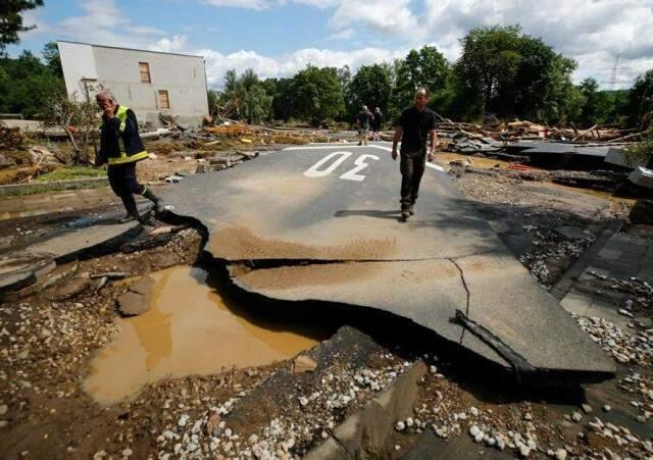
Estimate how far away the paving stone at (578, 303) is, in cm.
299.0
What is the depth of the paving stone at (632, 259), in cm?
388.4
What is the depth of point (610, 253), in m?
3.97
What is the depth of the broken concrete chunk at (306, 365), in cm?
221.4
